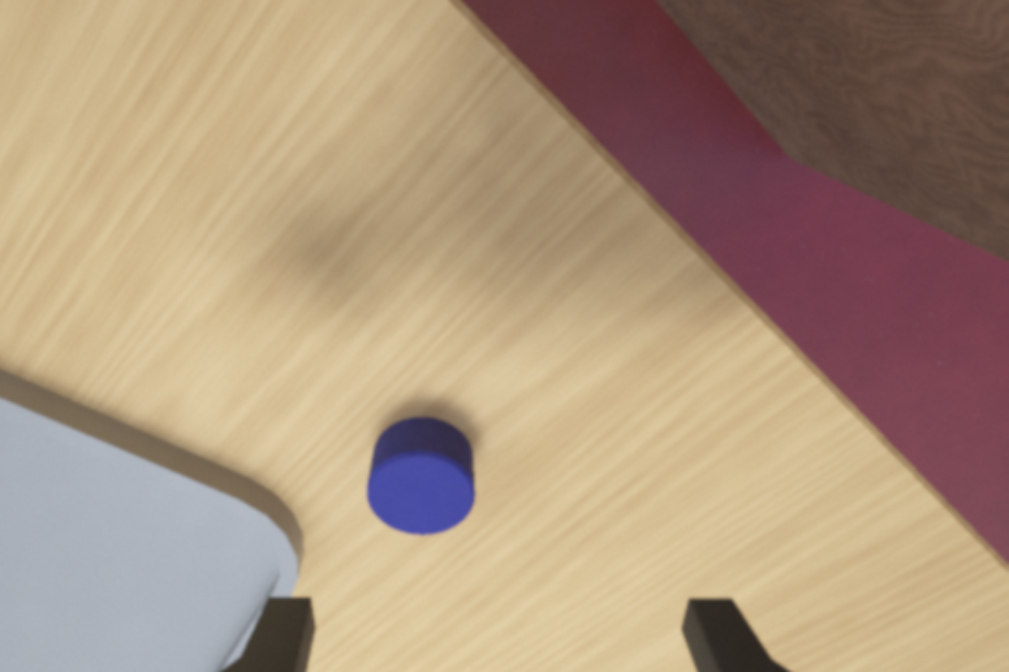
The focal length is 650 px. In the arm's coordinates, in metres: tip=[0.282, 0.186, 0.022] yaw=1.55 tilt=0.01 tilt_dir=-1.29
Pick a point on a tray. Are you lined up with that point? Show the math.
Tray: pixel (36, 568)
Going straight down, the gripper lands at: (482, 401)
Offset right in the picture ≈ -0.168 m
Offset up in the picture ≈ -0.073 m
Picture right, in the arm's axes = (cos(yaw), sin(yaw)) = (cos(1.55), sin(1.55)) = (0.021, 1.000)
Picture up, in the arm's axes = (-sin(yaw), cos(yaw)) = (-1.000, 0.021)
Move = offset right × picture right + offset up × picture up = -0.168 × (0.021, 1.000) + (-0.073) × (-1.000, 0.021) = (0.069, -0.170) m
Goal = tip + move = (0.282, 0.186) + (0.069, -0.170) = (0.351, 0.016) m
Length of the move = √(0.069² + (-0.170)²) = 0.183 m
Lined up (within 0.02 m)? 0.183 ≥ 0.02, so no
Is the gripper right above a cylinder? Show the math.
Cylinder: pixel (422, 477)
Going straight down, the gripper lands at: (482, 401)
Offset right in the picture ≈ -0.019 m
Offset up in the picture ≈ -0.014 m
Picture right, in the arm's axes = (cos(yaw), sin(yaw)) = (cos(1.55), sin(1.55)) = (0.021, 1.000)
Picture up, in the arm's axes = (-sin(yaw), cos(yaw)) = (-1.000, 0.021)
Move = offset right × picture right + offset up × picture up = -0.019 × (0.021, 1.000) + (-0.014) × (-1.000, 0.021) = (0.014, -0.019) m
Goal = tip + move = (0.282, 0.186) + (0.014, -0.019) = (0.296, 0.167) m
Length of the move = √(0.014² + (-0.019)²) = 0.024 m
Lined up (within 0.02 m)? 0.024 ≥ 0.02, so no
